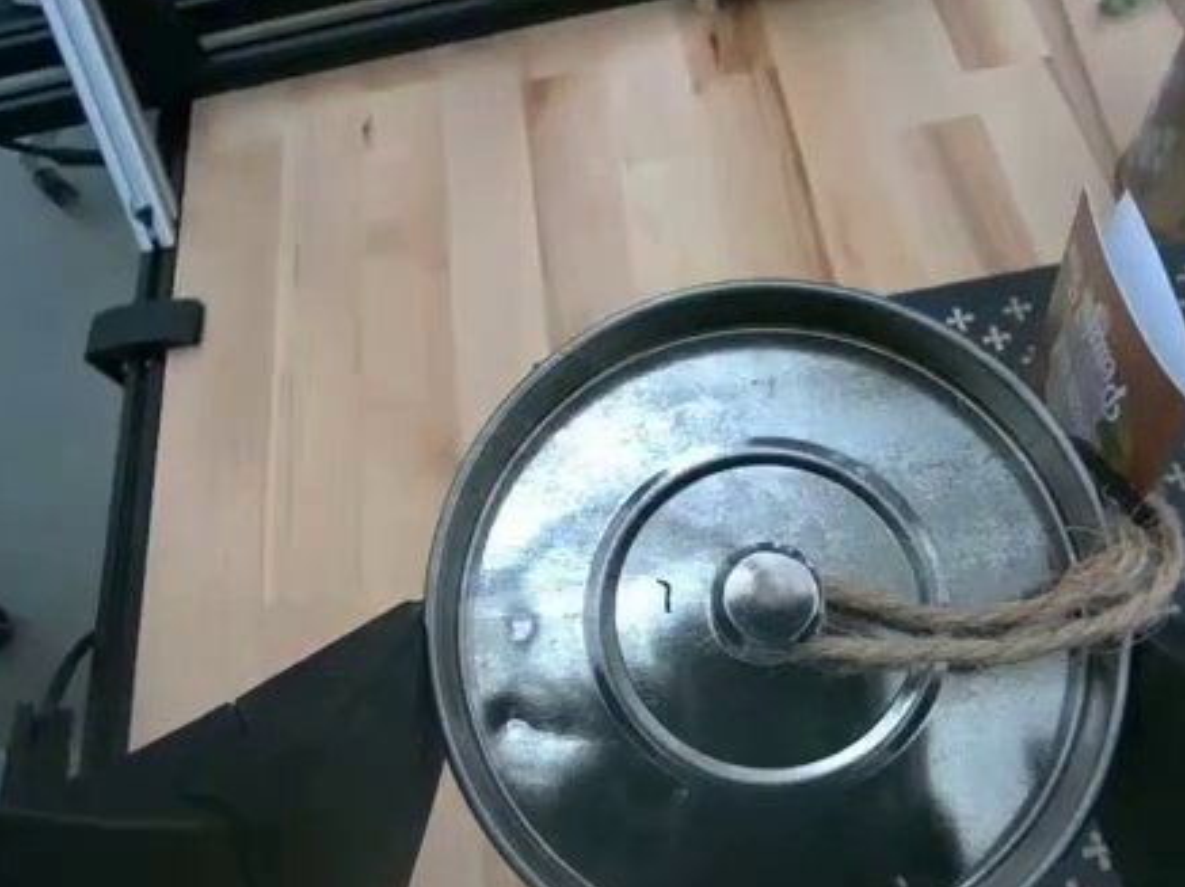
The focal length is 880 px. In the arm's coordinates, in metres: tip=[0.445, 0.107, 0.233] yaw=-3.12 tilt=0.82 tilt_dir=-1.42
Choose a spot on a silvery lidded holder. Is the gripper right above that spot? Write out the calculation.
Silvery lidded holder: pixel (779, 608)
Spot straight below the gripper: (748, 626)
Gap right in the image ≈ 0.004 m
Gap up in the image ≈ -0.003 m
Image right, in the arm's axes = (cos(yaw), sin(yaw)) = (cos(-3.12), sin(-3.12)) = (-1.000, -0.022)
Image up, in the arm's axes = (-sin(yaw), cos(yaw)) = (0.022, -1.000)
Move = gap right × image right + gap up × image up = 0.004 × (-1.000, -0.022) + (-0.003) × (0.022, -1.000) = (-0.004, 0.003) m
Target = tip + move = (0.445, 0.107) + (-0.004, 0.003) = (0.441, 0.110) m
Length of the move = √((-0.004)² + 0.003²) = 0.005 m
Lined up (within 0.02 m)? 0.005 < 0.02, so yes
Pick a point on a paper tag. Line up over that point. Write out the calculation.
Paper tag: pixel (1118, 351)
Spot straight below the gripper: (748, 626)
Gap right in the image ≈ 0.043 m
Gap up in the image ≈ 0.023 m
Image right, in the arm's axes = (cos(yaw), sin(yaw)) = (cos(-3.12), sin(-3.12)) = (-1.000, -0.022)
Image up, in the arm's axes = (-sin(yaw), cos(yaw)) = (0.022, -1.000)
Move = gap right × image right + gap up × image up = 0.043 × (-1.000, -0.022) + 0.023 × (0.022, -1.000) = (-0.042, -0.024) m
Target = tip + move = (0.445, 0.107) + (-0.042, -0.024) = (0.403, 0.083) m
Length of the move = √((-0.042)² + (-0.024)²) = 0.048 m
Lined up before the move (within 0.02 m)? 0.048 ≥ 0.02, so no
